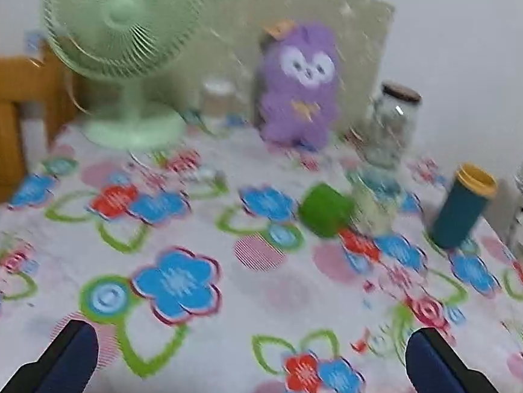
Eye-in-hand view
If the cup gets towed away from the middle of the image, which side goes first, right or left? right
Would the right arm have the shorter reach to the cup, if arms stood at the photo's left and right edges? yes
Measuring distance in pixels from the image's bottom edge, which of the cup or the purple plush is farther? the purple plush
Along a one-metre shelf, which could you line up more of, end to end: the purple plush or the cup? the cup
